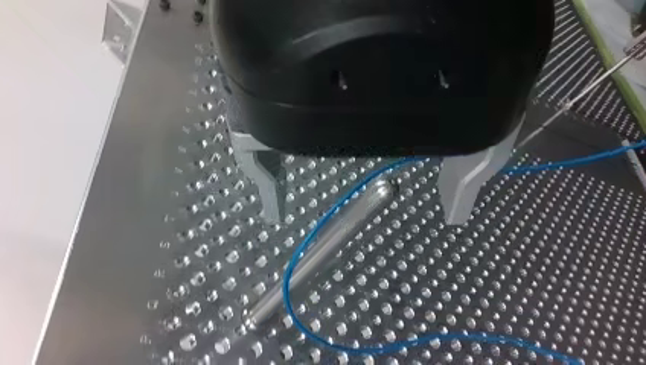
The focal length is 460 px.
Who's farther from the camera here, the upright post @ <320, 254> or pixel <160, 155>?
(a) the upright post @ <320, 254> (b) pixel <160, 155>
b
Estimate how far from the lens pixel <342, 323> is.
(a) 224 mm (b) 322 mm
b
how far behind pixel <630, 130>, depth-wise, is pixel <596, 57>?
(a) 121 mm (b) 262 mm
a
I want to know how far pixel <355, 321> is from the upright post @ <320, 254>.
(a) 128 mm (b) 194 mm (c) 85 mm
a
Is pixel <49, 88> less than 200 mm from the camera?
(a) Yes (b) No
b
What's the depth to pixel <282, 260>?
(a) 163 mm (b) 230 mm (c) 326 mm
c
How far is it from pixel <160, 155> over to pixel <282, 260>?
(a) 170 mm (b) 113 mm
b
